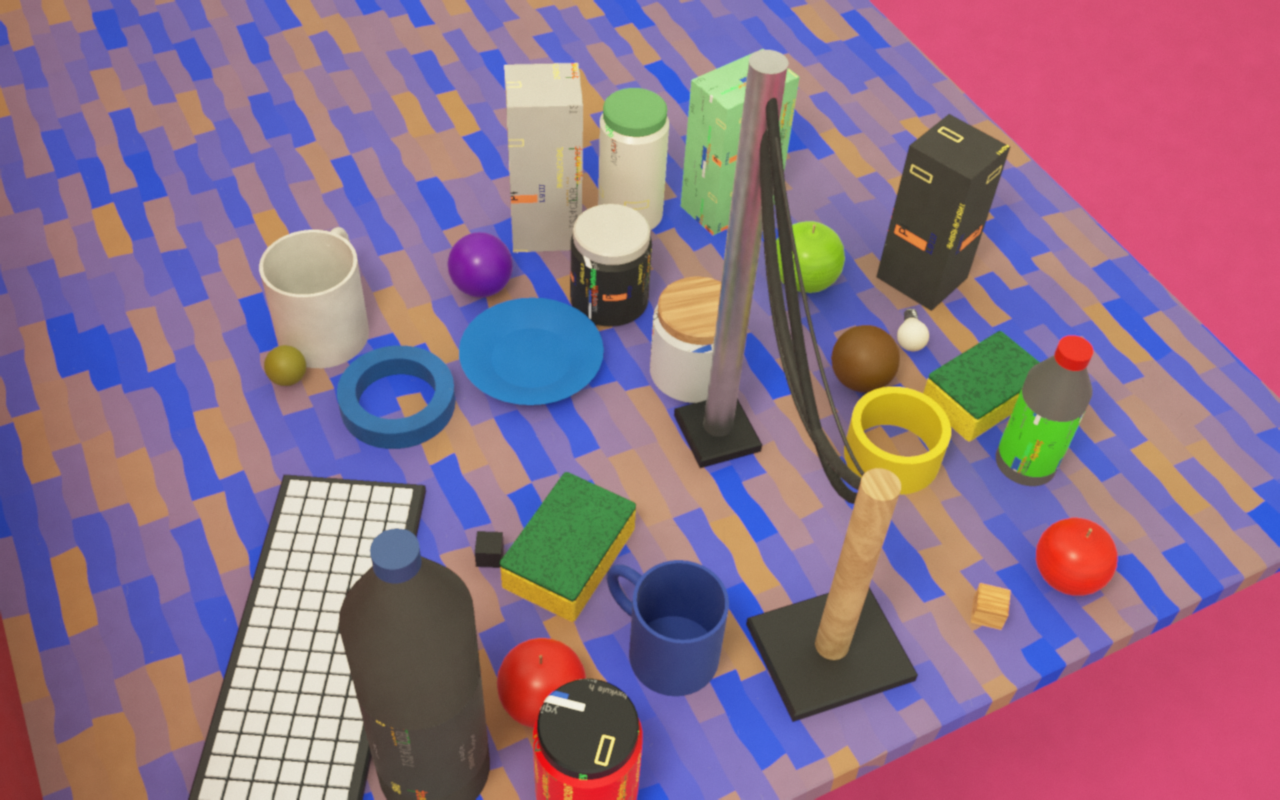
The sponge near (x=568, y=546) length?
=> 0.120 metres.
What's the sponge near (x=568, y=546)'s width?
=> 0.080 metres.
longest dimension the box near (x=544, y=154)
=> 0.202 metres.
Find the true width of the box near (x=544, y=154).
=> 0.073 metres.
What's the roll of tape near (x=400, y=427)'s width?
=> 0.108 metres.
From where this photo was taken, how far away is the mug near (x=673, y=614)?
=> 1.133 metres.
